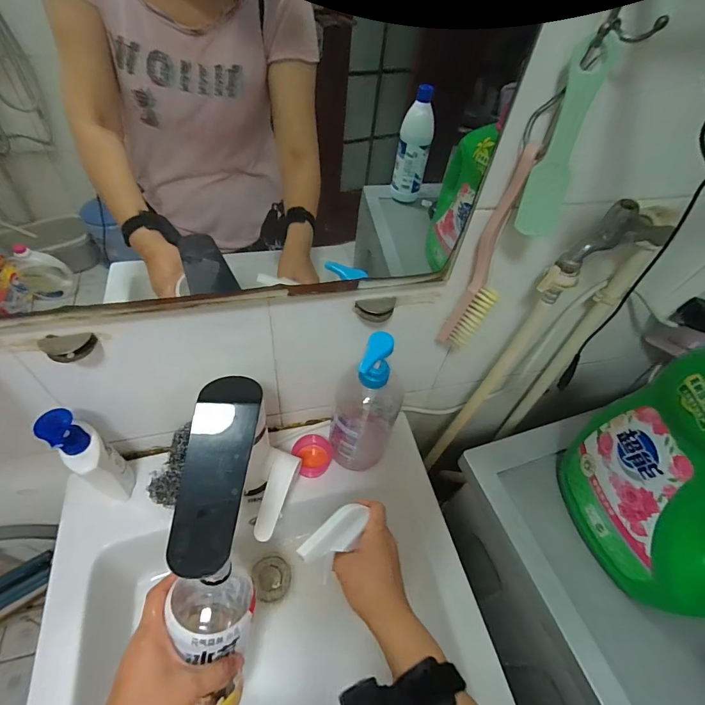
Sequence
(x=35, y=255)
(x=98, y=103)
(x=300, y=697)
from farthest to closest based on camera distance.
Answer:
(x=35, y=255) → (x=98, y=103) → (x=300, y=697)

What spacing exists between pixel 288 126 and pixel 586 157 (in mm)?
529

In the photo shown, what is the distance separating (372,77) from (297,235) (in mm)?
1262

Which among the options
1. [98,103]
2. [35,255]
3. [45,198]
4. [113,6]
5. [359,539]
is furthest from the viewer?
[45,198]

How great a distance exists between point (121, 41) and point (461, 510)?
86.1 cm

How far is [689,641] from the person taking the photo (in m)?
0.42

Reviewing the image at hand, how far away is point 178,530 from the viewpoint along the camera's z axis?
12.47 inches

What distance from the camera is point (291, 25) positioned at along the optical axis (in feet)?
1.98

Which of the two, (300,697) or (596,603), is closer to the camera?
(596,603)

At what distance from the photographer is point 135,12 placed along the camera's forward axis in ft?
1.86

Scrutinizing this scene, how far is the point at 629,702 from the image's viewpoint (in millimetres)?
384

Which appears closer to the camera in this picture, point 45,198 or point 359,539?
point 359,539

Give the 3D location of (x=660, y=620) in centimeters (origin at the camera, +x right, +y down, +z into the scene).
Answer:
(33.7, 29.3, 42.8)

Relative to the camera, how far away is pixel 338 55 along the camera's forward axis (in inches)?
53.74

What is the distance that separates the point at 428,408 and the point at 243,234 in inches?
23.73

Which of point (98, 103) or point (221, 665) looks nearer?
point (221, 665)

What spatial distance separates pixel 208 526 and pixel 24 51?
186.2cm

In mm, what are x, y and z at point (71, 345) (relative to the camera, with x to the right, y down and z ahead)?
(-263, -6, 367)

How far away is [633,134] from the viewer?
357mm

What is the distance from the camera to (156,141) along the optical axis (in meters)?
0.70

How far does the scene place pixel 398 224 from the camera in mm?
922

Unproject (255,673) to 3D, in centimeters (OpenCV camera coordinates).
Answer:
(-12.8, 42.4, 51.6)

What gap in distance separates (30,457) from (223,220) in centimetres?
59.5
